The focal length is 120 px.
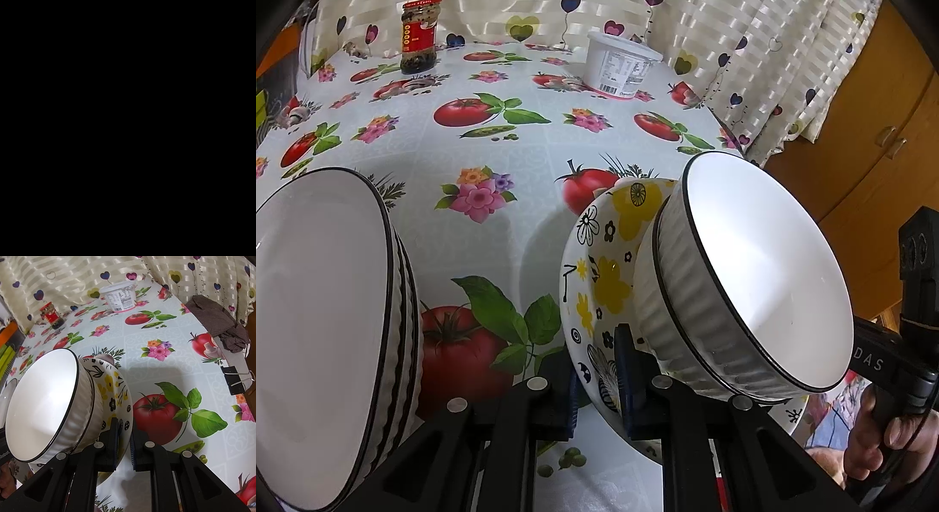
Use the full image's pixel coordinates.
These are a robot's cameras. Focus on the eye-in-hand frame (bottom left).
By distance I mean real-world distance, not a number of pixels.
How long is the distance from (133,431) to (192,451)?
7.9 centimetres

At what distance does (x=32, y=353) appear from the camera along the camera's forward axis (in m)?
0.408

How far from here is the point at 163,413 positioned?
0.143 m

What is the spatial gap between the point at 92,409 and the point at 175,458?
0.074 metres

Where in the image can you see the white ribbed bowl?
(43, 405)

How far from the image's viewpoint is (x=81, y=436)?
0.086 meters

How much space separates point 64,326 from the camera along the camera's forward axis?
0.430 metres

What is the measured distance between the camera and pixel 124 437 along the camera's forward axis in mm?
95

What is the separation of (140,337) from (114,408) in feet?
0.562

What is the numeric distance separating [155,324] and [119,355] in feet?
0.396

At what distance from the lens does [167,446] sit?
0.120 meters

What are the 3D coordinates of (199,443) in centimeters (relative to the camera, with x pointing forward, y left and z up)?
(11.0, -8.4, -6.7)

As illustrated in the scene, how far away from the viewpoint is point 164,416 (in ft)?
0.461

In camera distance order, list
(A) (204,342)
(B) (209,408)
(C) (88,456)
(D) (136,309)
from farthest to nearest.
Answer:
(D) (136,309) > (A) (204,342) > (B) (209,408) > (C) (88,456)

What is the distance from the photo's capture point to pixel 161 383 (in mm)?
166

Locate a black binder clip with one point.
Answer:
[234,380]

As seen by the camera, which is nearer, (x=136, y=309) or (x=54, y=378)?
(x=54, y=378)

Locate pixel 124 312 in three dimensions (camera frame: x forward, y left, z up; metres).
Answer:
(0.327, 0.007, 0.221)

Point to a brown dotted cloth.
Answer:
(218,321)

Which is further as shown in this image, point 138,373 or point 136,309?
point 136,309
